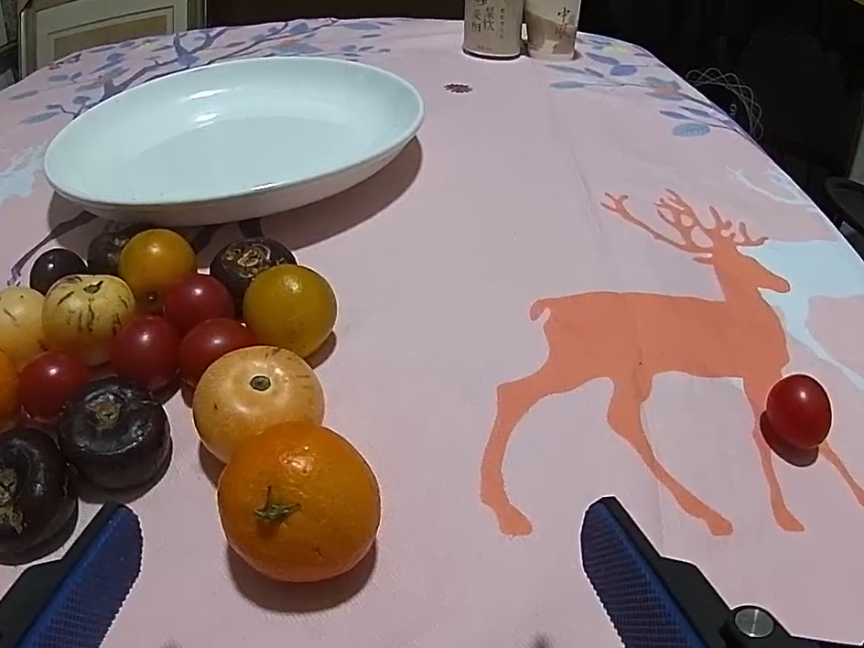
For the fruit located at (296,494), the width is 44 mm.
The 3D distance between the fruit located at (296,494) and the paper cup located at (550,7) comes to 590 mm.
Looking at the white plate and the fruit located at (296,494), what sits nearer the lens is the fruit.
